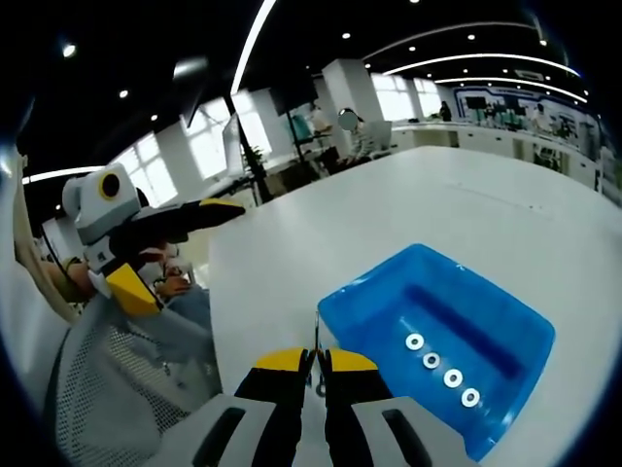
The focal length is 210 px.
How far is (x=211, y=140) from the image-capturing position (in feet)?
10.39

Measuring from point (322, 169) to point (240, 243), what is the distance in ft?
6.66

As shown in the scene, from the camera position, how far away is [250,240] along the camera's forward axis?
1.512ft

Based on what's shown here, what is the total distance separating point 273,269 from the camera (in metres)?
0.33

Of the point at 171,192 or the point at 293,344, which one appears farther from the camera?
the point at 171,192

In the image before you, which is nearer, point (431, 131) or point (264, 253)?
point (264, 253)

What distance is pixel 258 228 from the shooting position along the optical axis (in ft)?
1.69

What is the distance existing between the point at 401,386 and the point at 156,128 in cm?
462.8

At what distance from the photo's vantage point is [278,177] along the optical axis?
2559 mm

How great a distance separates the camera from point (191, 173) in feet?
10.60

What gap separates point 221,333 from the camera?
235mm

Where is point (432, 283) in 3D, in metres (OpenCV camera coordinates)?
(0.119, 0.033, 0.179)

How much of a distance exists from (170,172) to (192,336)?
413.9cm

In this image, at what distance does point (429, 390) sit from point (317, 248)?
0.27m

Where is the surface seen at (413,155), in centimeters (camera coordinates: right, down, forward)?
(44.4, -42.4, 76.6)

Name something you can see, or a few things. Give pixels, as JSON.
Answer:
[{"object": "blue container", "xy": [505, 322]}, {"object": "tweezers", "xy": [318, 330]}]

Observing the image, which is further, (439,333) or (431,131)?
(431,131)

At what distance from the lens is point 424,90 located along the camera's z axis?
4.11 metres
